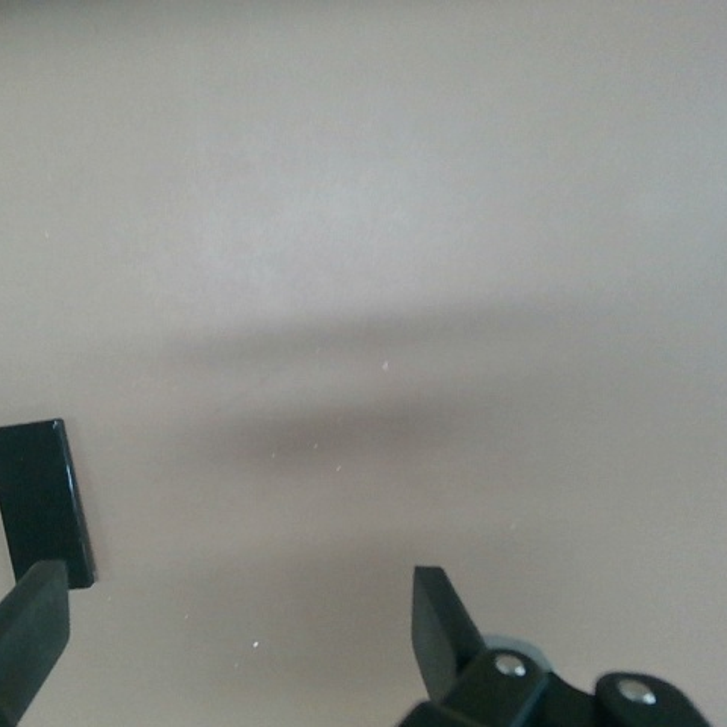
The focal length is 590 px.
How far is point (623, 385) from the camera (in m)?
0.489
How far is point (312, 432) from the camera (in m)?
0.510
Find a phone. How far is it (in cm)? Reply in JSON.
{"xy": [41, 499], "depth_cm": 52.9}
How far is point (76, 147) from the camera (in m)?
0.486
